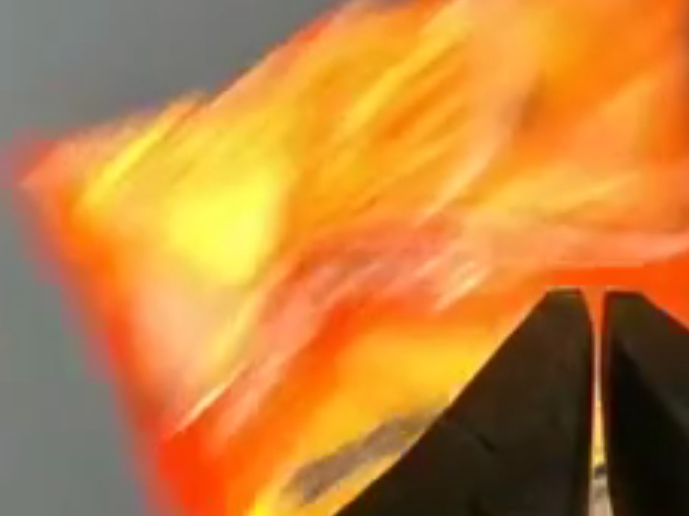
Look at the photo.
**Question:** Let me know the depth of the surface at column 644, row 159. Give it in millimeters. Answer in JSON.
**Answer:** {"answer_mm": 159}

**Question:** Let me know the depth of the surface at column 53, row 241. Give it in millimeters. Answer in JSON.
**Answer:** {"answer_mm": 228}

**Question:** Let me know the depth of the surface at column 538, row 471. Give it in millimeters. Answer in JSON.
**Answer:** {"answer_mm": 66}

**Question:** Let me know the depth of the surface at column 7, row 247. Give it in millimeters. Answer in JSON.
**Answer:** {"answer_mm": 231}

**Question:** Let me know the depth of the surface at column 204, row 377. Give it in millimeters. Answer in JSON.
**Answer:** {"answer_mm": 188}

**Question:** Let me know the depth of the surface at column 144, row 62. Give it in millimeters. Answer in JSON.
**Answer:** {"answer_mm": 209}

